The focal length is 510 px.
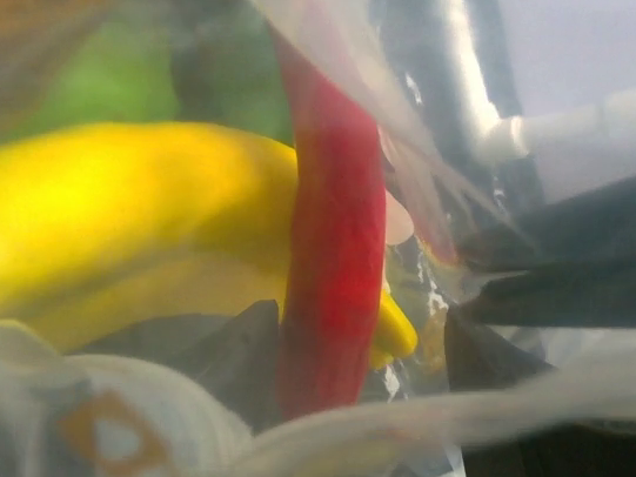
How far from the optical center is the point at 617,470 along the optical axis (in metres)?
0.046

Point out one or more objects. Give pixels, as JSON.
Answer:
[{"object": "yellow banana", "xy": [112, 203]}, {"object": "red chili", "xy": [330, 252]}]

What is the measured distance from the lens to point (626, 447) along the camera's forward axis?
0.044 meters

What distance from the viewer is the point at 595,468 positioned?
4.9 centimetres

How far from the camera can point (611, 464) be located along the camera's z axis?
47 mm
